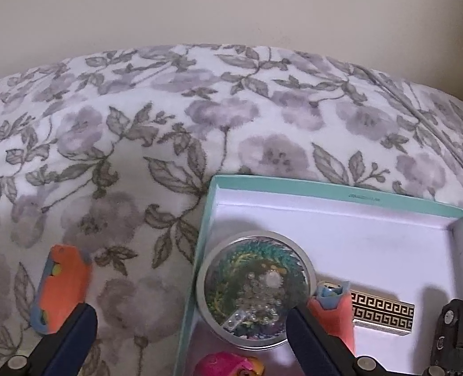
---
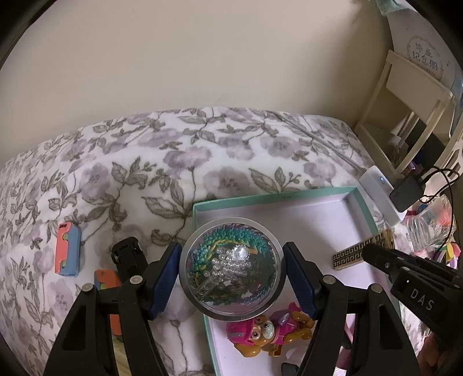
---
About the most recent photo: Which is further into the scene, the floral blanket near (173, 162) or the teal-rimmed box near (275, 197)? the floral blanket
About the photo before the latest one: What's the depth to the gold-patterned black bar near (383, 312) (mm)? approx. 148 mm
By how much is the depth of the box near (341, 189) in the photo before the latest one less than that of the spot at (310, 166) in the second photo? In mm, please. 81 mm
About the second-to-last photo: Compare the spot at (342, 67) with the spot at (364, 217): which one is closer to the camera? the spot at (364, 217)
